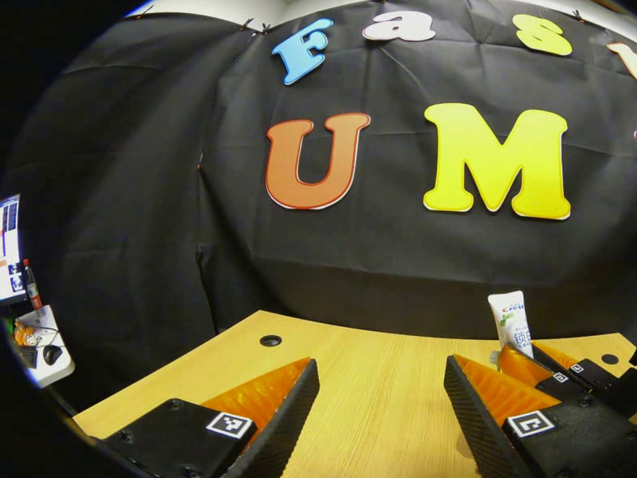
[request] If I'm looking through this camera, how far away is the spot at pixel column 271, row 189?
(a) 25.8 in
(b) 14.1 in
[reply] a
[request] Along the viewing direction, how far away is the spot at pixel column 333, row 336?
(a) 7.6 in
(b) 4.5 in
(c) 12.7 in
(d) 21.3 in
[reply] d
[request] Based on this photo, what's the distance between the spot at pixel column 271, row 189 and the spot at pixel column 333, row 336?
(a) 17.0 in
(b) 7.9 in
(c) 36.8 in
(d) 3.6 in
[reply] a
[request] Find the depth of the spot at pixel column 510, row 151.
(a) 8.6 in
(b) 15.9 in
[reply] b
[request] How much distance separates the camera from the spot at pixel column 464, row 66?
(a) 16.7 in
(b) 10.6 in
[reply] a
[request] From the camera, how far is the spot at pixel column 510, row 170?
(a) 29.3 in
(b) 8.8 in
(c) 16.1 in
(d) 53.5 in
[reply] c
[request] How much distance lies between the spot at pixel column 464, row 66 and the spot at pixel column 510, row 151, point to point?
(a) 23.5 in
(b) 5.3 in
(c) 11.1 in
[reply] c
[request] What's the camera depth reading for the spot at pixel column 574, row 126?
(a) 24.6 in
(b) 12.3 in
[reply] b
